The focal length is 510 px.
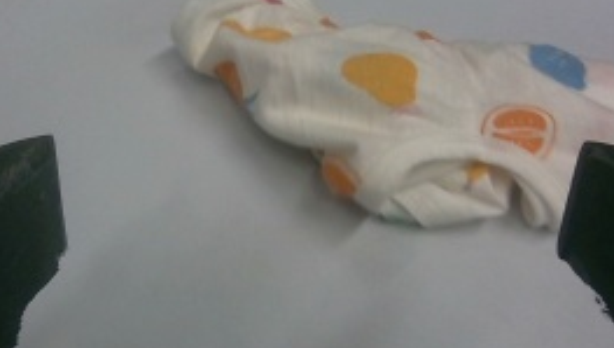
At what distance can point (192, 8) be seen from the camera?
25.2cm

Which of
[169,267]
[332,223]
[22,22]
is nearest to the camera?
[169,267]

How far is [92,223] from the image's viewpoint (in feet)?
0.647

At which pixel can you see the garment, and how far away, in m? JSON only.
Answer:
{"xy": [400, 115], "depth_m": 0.201}

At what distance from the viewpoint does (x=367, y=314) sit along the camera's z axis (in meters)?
0.189

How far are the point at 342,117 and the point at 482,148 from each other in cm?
5.6

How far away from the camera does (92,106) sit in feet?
0.779

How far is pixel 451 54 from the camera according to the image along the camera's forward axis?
231 millimetres

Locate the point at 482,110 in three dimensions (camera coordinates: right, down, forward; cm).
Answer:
(7.3, -2.7, 21.8)

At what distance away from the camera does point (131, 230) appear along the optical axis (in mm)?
197

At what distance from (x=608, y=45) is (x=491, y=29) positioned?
0.233ft

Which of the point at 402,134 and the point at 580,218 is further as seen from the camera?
the point at 402,134

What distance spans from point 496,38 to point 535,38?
0.026 metres

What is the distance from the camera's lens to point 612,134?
234 mm

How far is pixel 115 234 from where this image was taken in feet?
0.640

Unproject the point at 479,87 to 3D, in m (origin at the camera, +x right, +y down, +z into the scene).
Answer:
(0.074, -0.038, 0.224)

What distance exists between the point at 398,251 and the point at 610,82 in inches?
5.36

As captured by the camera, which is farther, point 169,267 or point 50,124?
point 50,124
